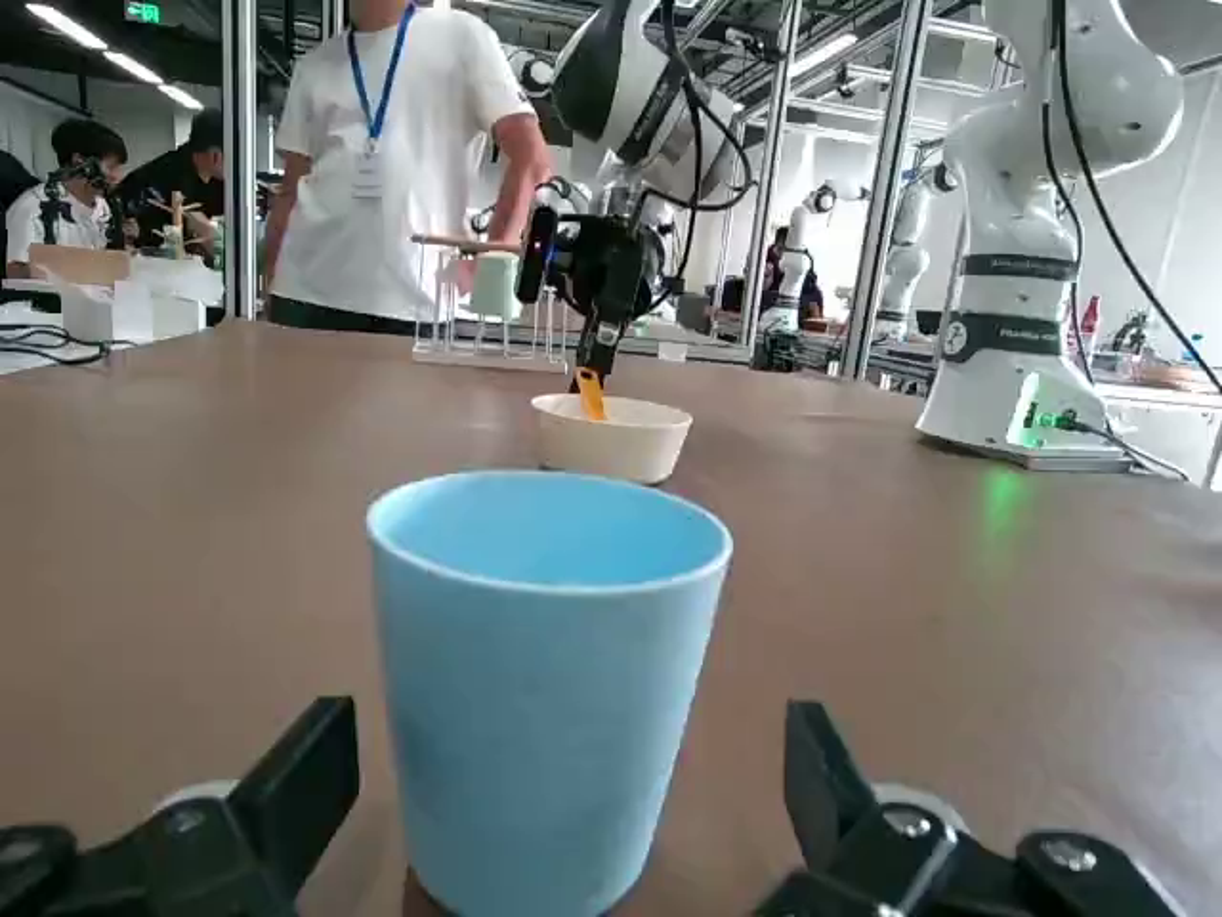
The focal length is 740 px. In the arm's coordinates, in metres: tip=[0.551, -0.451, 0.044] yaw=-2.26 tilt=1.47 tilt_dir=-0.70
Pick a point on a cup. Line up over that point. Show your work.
Cup: at (545, 690)
Spot straight below the gripper: (558, 900)
Gap right in the picture ≈ -0.005 m
Gap up in the picture ≈ -0.021 m (measured parallel to the ground, though from here the point appears above the landing spot)
Picture right, in the arm's axes = (cos(yaw), sin(yaw)) = (cos(-2.26), sin(-2.26)) = (-0.636, -0.772)
Picture up, in the arm's axes = (-sin(yaw), cos(yaw)) = (0.772, -0.636)
Move = gap right × picture right + gap up × picture up = -0.005 × (-0.636, -0.772) + (-0.021) × (0.772, -0.636) = (-0.013, 0.017) m
New position = tip + move = (0.551, -0.451) + (-0.013, 0.017) = (0.538, -0.434) m
Distance to move = √((-0.013)² + 0.017²) = 0.021 m
Already lined up (within 0.02 m)? 0.021 ≥ 0.02, so no
